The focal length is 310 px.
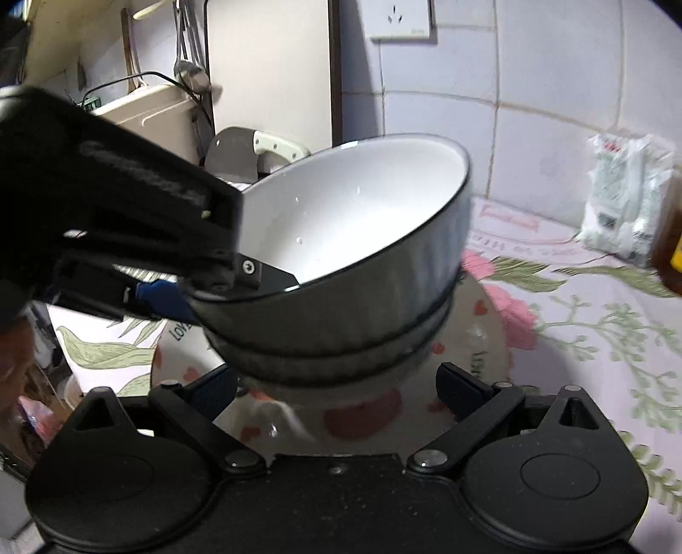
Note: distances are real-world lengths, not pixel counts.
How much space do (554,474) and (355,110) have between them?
45.7cm

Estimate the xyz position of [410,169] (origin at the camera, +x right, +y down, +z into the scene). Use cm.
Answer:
(3.5, -5.9, 13.6)

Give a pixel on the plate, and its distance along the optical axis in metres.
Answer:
(481, 341), 0.158 metres

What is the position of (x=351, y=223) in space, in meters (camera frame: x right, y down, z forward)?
(0.008, -0.038, 0.161)

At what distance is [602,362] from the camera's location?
0.17 m

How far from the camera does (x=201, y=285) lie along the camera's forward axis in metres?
0.10

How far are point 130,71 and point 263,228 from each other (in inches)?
32.89

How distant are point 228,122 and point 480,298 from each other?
0.49 m

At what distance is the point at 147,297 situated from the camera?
0.428 ft

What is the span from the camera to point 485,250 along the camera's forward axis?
0.28m

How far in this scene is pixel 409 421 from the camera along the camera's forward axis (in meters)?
0.15

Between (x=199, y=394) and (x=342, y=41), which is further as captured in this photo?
(x=342, y=41)

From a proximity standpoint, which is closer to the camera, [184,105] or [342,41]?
[342,41]

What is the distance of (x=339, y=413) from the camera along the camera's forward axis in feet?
0.51

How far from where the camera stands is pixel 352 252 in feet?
0.54

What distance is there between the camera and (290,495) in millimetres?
48

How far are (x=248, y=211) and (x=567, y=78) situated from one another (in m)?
0.36

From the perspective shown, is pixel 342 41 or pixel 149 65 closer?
pixel 342 41
